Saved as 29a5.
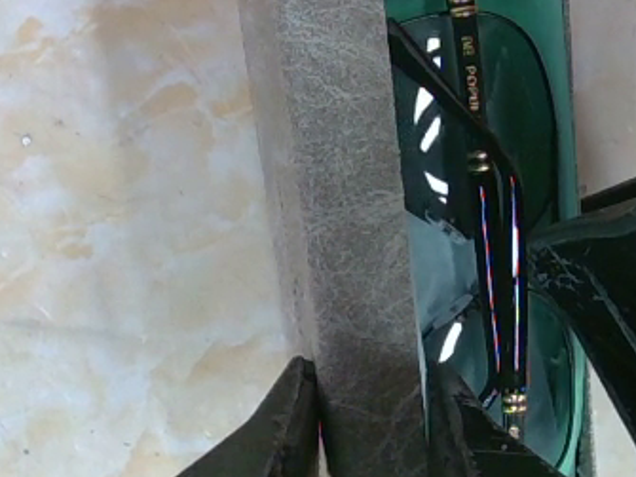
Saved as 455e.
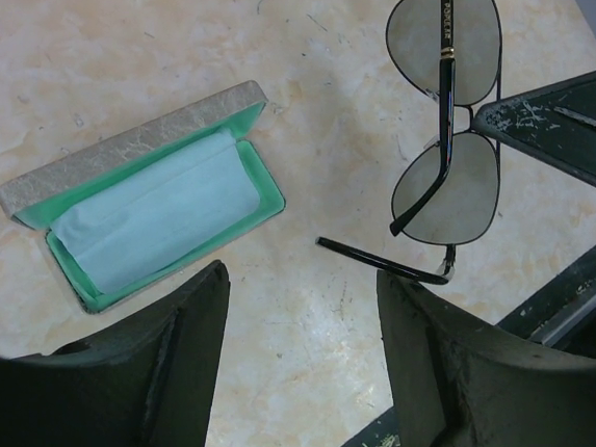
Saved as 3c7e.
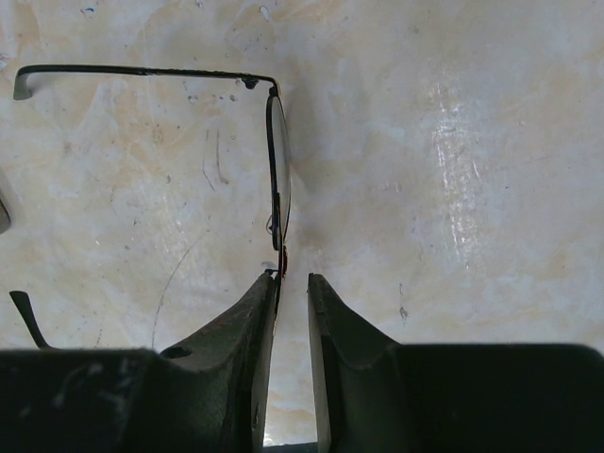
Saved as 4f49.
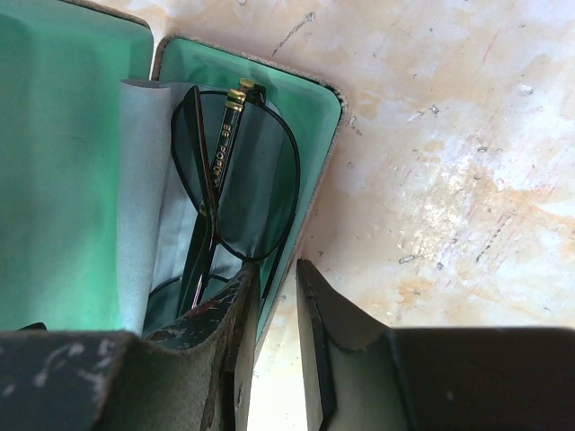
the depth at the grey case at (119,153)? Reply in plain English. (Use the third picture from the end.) About 22.1 centimetres from the camera.
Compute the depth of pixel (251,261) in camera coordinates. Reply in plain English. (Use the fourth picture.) Estimated at 14.4 centimetres.
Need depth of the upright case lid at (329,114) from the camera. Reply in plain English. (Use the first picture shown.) 11.7 centimetres, roughly.
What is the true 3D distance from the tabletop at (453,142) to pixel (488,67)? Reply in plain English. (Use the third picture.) Approximately 3.4 centimetres.
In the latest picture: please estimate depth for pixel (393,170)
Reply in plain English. The depth is 13.1 centimetres.
